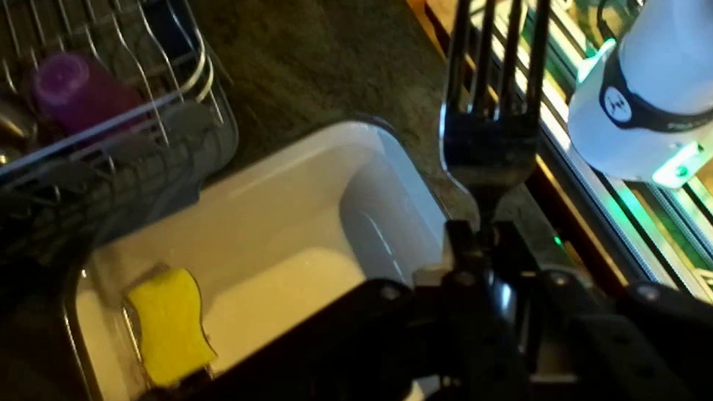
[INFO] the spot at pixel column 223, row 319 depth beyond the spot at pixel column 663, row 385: 69.4cm.
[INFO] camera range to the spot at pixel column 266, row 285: 78.7cm.
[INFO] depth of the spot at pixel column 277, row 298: 78.1cm.
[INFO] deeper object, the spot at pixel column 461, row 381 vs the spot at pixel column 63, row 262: The spot at pixel column 63, row 262.
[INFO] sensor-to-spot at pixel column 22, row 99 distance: 53.8cm.
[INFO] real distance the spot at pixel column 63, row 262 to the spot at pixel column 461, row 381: 58.3cm.
